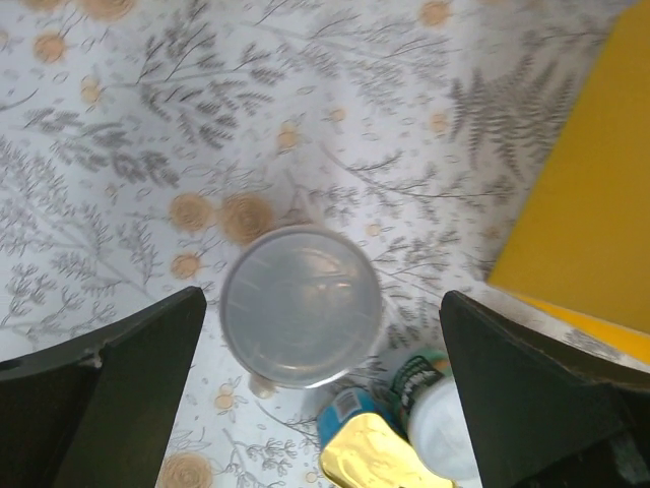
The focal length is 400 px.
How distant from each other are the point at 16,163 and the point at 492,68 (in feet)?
1.16

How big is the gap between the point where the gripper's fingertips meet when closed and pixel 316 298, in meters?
0.006

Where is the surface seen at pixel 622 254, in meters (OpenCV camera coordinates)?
(0.156, 0.003, 0.206)

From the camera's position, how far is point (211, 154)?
0.28 m

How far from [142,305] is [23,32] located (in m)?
0.20

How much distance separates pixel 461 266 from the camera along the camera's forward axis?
1.026 feet

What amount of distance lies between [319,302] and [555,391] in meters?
0.09

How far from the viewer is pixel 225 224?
288 mm

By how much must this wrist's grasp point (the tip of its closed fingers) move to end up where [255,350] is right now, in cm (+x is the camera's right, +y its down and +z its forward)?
(-2.5, 2.1, 0.6)

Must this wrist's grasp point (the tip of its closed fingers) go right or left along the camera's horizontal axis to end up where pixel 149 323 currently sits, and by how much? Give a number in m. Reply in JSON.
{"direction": "left", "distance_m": 0.045}

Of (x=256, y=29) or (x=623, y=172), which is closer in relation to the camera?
(x=623, y=172)

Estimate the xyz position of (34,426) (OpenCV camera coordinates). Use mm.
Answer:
(-50, 30, 67)

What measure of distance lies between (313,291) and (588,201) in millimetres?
200

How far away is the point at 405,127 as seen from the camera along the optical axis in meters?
0.30

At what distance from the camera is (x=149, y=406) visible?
0.357 ft

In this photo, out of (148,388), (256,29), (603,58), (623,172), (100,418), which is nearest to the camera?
(100,418)

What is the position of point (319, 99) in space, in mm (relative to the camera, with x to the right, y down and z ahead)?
(-6, -110, 289)

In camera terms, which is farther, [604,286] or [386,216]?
[386,216]

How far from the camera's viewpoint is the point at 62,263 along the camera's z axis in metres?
0.28

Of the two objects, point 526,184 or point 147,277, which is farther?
point 526,184

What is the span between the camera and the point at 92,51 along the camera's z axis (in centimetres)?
26.8

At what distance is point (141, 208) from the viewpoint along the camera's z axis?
0.919 ft

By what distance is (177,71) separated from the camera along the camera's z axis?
0.905 feet

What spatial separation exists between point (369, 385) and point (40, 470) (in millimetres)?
264

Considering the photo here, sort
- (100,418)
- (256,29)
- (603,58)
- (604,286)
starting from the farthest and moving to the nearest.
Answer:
1. (603,58)
2. (256,29)
3. (604,286)
4. (100,418)

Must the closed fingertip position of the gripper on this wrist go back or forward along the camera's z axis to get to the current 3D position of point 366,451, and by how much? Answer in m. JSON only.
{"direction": "forward", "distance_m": 0.111}

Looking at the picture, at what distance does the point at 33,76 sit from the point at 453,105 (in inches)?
11.77
